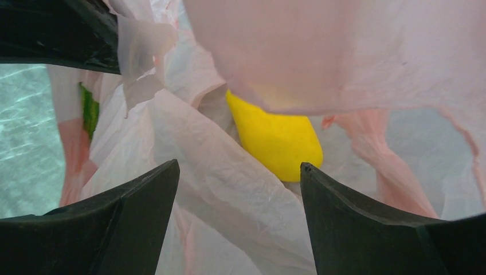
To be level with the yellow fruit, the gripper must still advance 3 inches.
